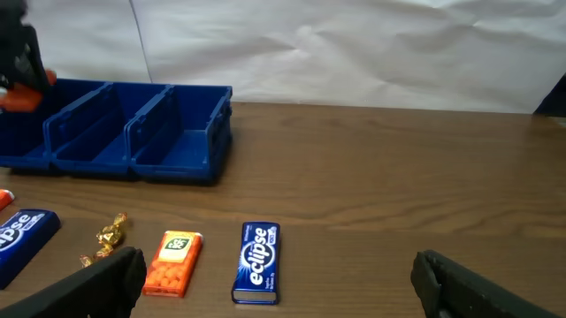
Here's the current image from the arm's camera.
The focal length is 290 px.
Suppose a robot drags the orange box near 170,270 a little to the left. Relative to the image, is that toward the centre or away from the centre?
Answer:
away from the centre
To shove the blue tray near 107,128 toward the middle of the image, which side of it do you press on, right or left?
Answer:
left
